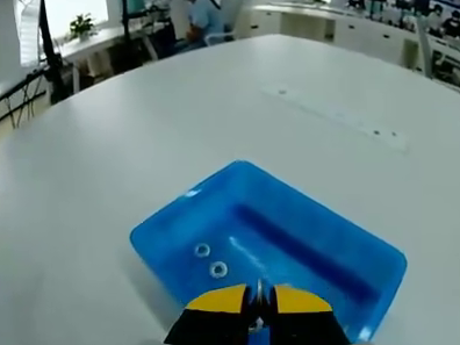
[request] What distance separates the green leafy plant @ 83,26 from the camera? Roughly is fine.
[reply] 2007 mm
